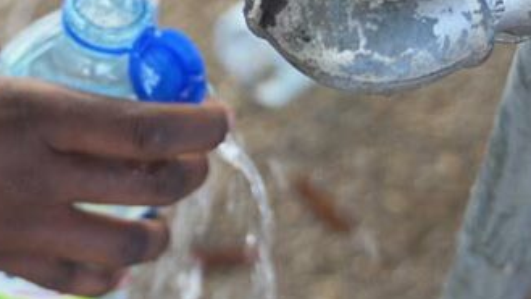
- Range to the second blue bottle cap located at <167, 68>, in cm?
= 63.3
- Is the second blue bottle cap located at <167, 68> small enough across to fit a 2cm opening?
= No.
